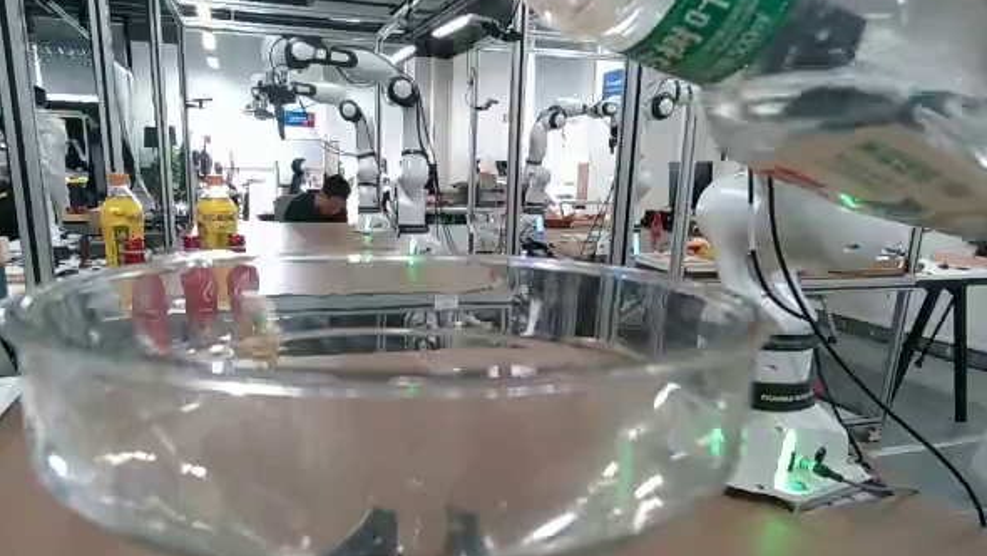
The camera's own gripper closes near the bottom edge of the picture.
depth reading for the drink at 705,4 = 26.4 cm.
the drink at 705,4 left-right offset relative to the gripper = Right 10.8 cm.
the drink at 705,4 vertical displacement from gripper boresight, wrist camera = Up 16.9 cm.
